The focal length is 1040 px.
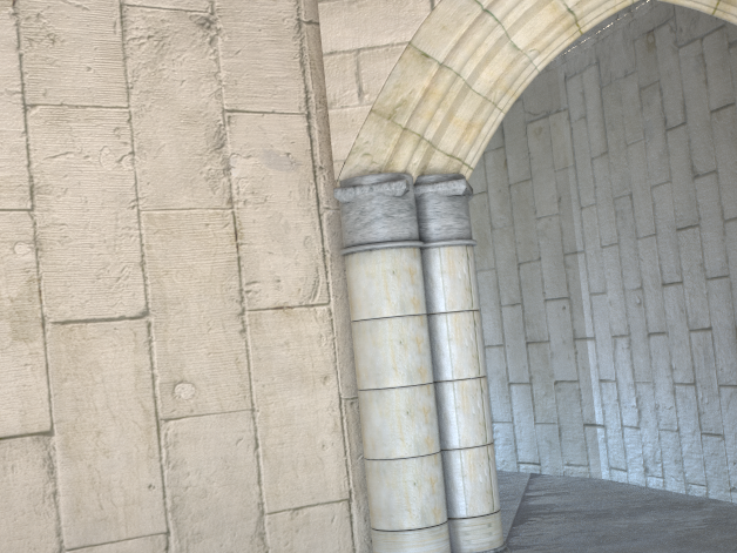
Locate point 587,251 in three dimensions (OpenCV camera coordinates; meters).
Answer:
(1.70, -0.19, 8.07)

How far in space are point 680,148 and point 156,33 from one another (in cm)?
436

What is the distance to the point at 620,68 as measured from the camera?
744 cm

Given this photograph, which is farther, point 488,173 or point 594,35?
point 488,173

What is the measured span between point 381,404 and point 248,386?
0.45 meters

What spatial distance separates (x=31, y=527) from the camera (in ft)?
10.0

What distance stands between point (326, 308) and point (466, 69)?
3.11 feet

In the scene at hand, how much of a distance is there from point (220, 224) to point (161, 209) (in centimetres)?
21

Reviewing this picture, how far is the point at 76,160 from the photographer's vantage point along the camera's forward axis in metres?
3.24

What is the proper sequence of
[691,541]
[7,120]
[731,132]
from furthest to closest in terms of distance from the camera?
[731,132]
[691,541]
[7,120]

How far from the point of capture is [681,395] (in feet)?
23.0

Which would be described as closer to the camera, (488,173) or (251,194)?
(251,194)

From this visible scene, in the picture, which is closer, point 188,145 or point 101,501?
point 101,501

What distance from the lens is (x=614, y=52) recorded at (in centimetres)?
749

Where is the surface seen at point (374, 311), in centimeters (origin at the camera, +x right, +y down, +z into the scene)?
(2, 12, 344)

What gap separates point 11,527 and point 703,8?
279 cm

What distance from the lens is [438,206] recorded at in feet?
11.7

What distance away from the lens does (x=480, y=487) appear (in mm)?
3521

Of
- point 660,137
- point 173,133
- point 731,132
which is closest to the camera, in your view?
point 173,133

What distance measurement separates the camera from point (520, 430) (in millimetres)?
8925

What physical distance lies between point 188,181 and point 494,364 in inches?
241

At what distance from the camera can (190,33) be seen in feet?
11.4

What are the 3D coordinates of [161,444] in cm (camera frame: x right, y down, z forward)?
(-65, 53, 328)
